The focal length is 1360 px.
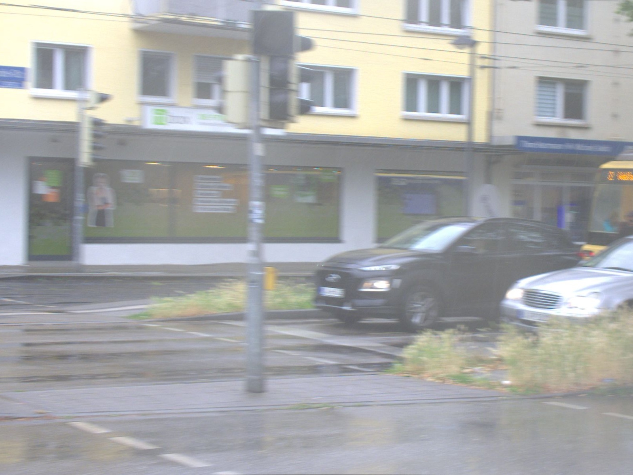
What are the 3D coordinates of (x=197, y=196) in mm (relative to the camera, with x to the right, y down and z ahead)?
(-3546, -1224, 40491)

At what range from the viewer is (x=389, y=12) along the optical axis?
37.8 meters

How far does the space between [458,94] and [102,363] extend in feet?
89.0

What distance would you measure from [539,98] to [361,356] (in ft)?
90.0

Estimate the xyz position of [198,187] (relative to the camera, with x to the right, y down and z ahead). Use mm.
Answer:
(-3514, -1474, 40518)

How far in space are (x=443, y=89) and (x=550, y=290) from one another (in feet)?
78.3

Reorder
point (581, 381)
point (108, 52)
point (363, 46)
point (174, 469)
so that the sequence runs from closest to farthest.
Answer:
point (174, 469), point (581, 381), point (108, 52), point (363, 46)

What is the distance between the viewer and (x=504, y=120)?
4016 centimetres

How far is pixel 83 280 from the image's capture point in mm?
28255

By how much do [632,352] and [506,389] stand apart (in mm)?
1253

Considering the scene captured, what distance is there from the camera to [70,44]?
3290 centimetres

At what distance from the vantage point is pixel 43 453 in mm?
8711

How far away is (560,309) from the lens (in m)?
15.9

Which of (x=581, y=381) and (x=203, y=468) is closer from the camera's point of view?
(x=203, y=468)

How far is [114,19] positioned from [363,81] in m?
7.65

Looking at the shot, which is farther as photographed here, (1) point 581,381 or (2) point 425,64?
(2) point 425,64

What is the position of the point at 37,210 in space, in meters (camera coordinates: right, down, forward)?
(-6.71, -0.64, 32.59)

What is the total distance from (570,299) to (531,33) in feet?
85.4

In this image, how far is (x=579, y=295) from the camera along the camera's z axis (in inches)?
618

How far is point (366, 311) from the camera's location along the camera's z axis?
17666 mm

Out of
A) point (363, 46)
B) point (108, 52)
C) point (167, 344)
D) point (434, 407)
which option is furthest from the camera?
point (363, 46)

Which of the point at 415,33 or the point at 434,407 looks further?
the point at 415,33

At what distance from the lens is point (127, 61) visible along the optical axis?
110 ft
